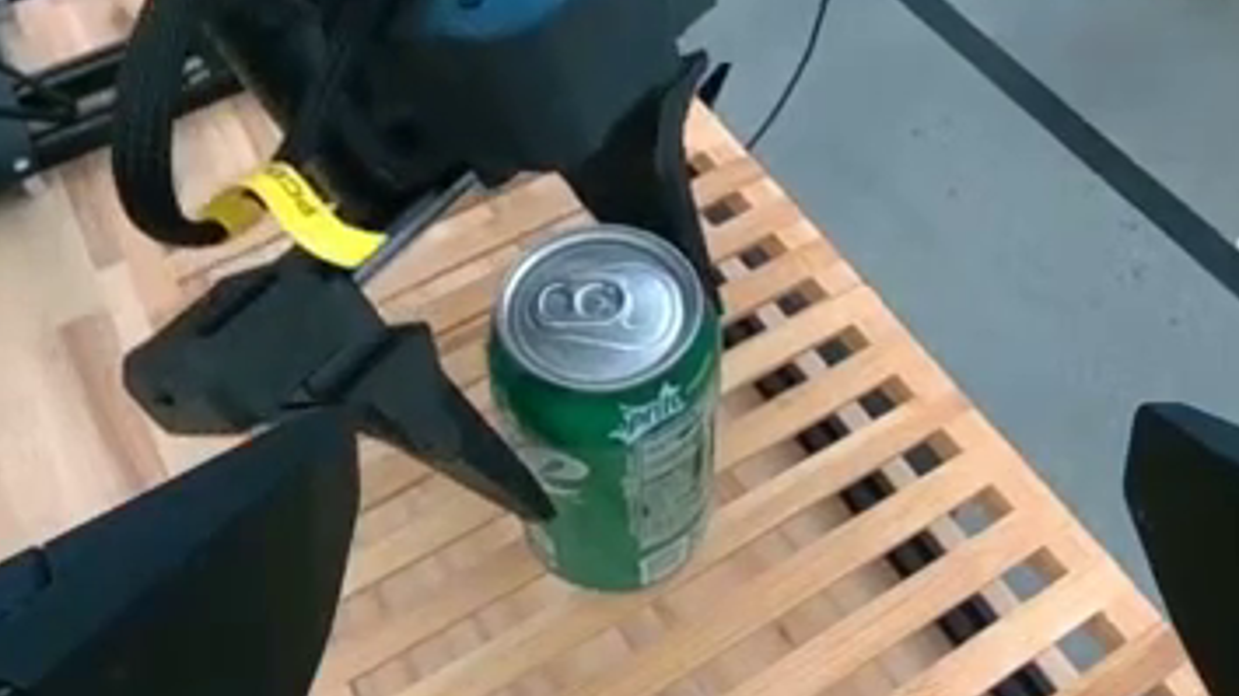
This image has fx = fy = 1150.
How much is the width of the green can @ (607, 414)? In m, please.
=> About 0.058 m
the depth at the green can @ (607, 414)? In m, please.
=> About 0.294 m
